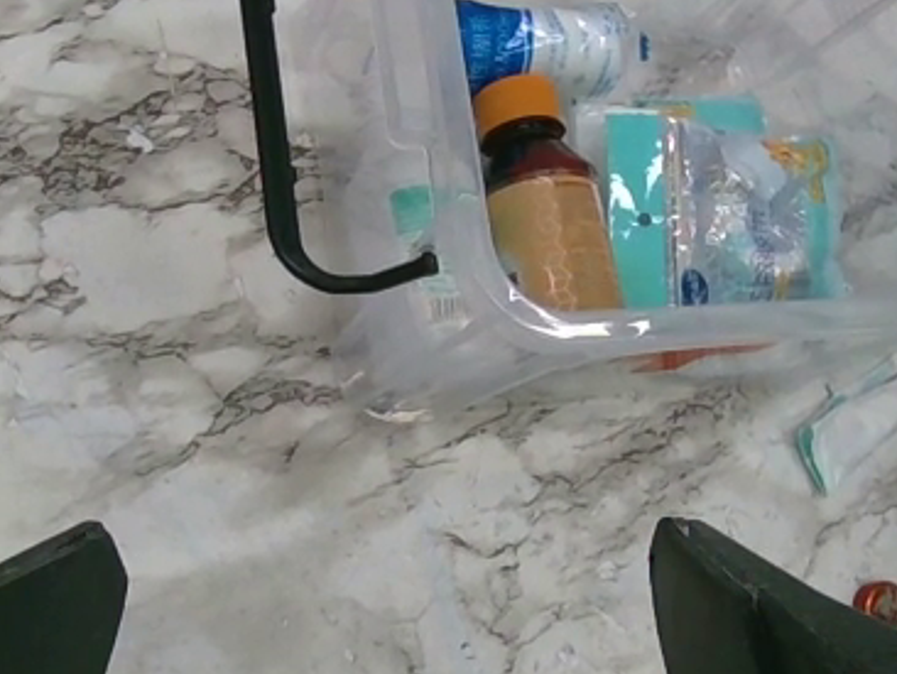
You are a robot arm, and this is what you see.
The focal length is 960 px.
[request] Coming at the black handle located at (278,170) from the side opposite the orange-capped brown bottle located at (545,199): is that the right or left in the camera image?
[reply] left
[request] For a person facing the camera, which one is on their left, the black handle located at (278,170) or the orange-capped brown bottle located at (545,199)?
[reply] the orange-capped brown bottle
